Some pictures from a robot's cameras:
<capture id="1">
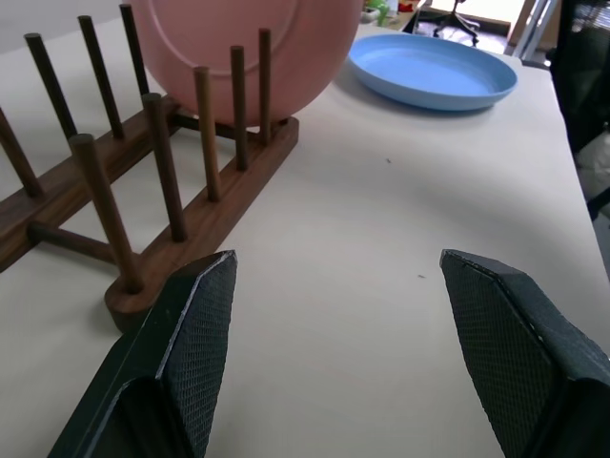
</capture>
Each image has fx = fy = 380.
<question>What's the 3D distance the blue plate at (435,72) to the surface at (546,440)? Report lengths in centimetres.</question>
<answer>50.6</answer>
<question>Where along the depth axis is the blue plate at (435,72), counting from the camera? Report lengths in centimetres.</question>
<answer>48.7</answer>
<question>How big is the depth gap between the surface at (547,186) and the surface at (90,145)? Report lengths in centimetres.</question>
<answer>19.0</answer>
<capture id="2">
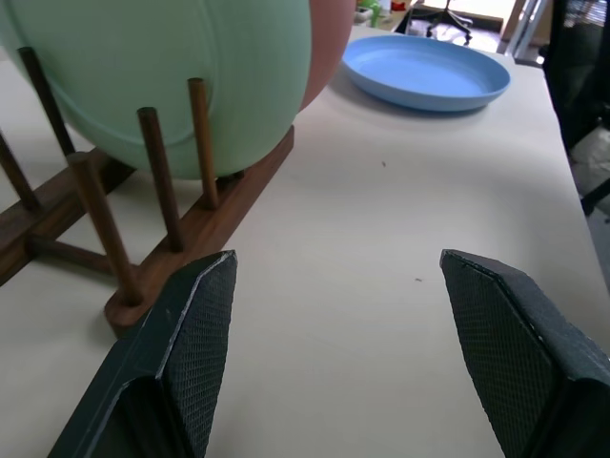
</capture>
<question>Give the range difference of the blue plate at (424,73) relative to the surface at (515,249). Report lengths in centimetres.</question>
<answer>22.1</answer>
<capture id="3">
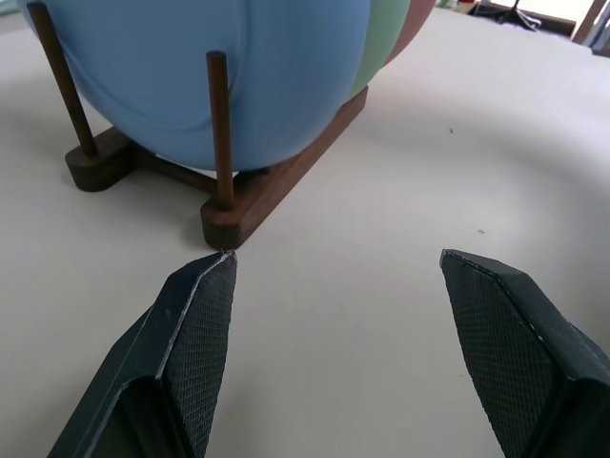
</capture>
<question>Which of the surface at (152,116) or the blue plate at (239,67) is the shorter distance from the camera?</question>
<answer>blue plate at (239,67)</answer>
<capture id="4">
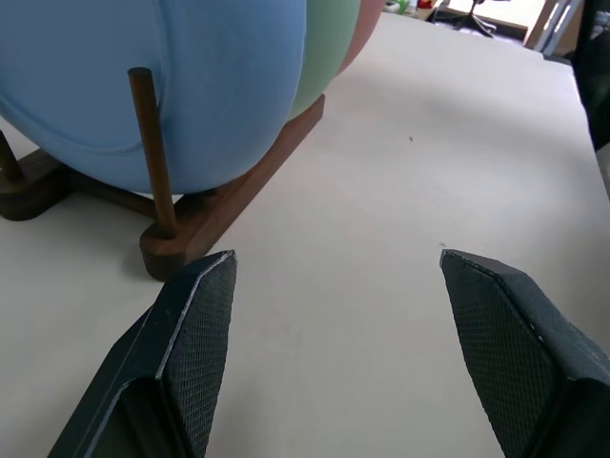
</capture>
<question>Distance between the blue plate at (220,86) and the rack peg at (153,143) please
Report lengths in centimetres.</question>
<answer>3.5</answer>
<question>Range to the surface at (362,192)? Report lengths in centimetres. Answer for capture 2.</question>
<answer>29.5</answer>
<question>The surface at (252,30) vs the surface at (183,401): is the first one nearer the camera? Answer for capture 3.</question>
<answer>No.</answer>
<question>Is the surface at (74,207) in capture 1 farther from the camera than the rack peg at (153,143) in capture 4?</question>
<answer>Yes.</answer>
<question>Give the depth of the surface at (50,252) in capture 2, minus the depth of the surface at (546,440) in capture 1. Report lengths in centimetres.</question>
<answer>15.5</answer>
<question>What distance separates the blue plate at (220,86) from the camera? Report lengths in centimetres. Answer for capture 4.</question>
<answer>13.0</answer>
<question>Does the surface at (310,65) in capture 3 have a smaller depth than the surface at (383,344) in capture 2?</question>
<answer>Yes.</answer>
